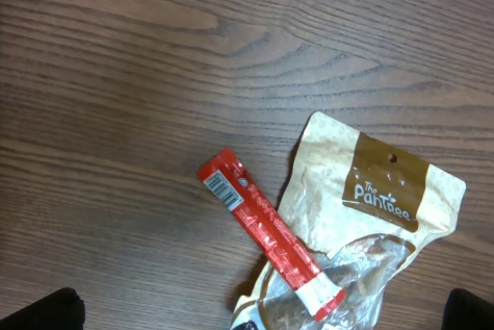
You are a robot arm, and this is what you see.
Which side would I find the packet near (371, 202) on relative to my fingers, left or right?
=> right
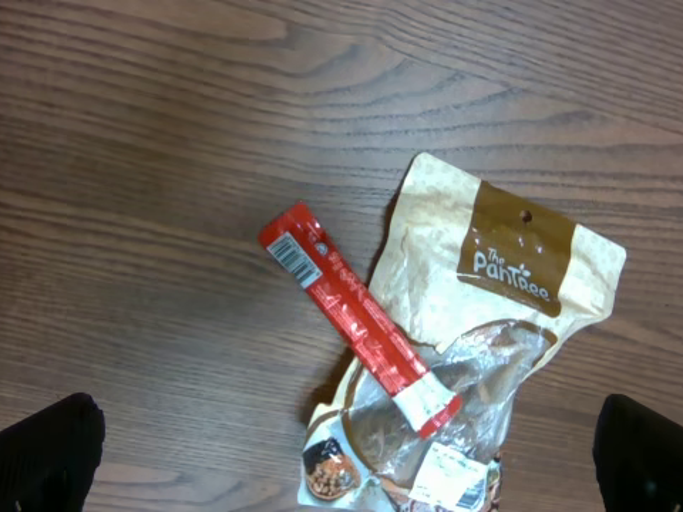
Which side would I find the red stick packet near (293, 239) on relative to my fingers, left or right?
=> left
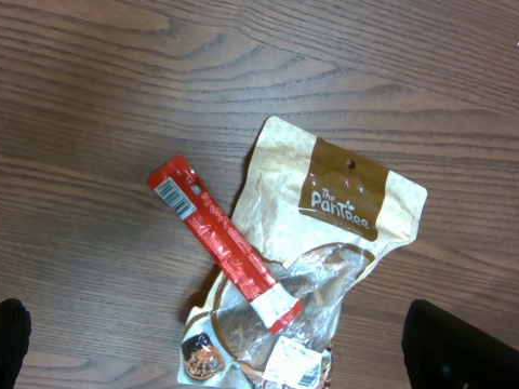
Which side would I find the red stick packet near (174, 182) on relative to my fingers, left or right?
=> left
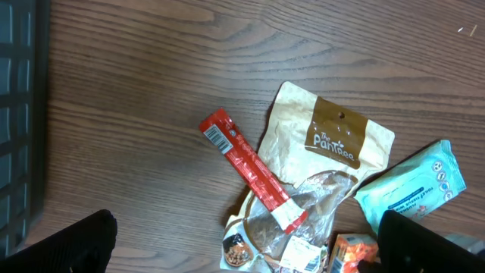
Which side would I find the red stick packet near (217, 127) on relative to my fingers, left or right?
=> left
